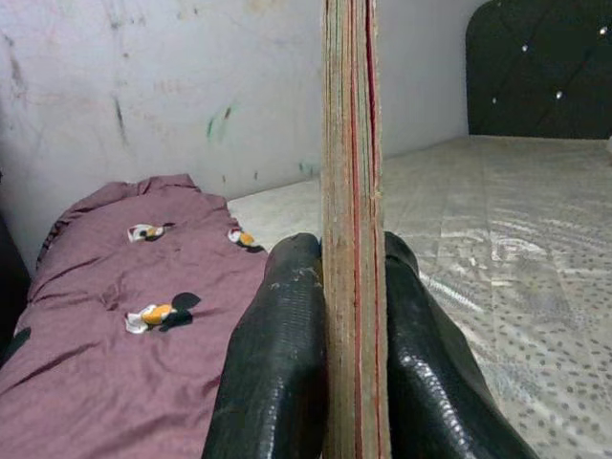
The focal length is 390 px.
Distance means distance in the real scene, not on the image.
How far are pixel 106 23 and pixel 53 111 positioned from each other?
305 millimetres

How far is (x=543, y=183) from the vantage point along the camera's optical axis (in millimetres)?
1011

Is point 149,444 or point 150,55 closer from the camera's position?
point 149,444

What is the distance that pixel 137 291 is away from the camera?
2.430ft

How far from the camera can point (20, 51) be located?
1.085m

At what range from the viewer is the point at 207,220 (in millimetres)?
1072

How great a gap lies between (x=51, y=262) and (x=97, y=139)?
1.475 ft

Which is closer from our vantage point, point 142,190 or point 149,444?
point 149,444

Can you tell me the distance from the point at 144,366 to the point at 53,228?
0.836 m

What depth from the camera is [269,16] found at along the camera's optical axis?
4.404 ft

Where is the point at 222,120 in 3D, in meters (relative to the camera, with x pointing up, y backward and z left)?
(0.371, -1.348, 0.294)

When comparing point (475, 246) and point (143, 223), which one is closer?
point (475, 246)

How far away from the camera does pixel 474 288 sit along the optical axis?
1.985 feet

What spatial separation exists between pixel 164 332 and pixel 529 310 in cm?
52.9

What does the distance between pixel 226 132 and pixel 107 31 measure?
448mm

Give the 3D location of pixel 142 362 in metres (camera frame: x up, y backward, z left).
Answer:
(-0.186, -0.536, 0.228)

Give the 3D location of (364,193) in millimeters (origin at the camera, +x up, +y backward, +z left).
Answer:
(6, -66, -10)

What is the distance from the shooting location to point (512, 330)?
0.497 metres

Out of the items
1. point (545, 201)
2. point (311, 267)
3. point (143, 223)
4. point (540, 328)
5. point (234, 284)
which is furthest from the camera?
point (143, 223)

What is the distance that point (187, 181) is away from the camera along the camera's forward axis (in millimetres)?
1283

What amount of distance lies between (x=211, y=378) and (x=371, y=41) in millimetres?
467

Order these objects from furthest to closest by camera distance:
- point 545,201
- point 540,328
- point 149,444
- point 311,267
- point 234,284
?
point 545,201 → point 234,284 → point 540,328 → point 149,444 → point 311,267

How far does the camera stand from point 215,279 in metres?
0.744
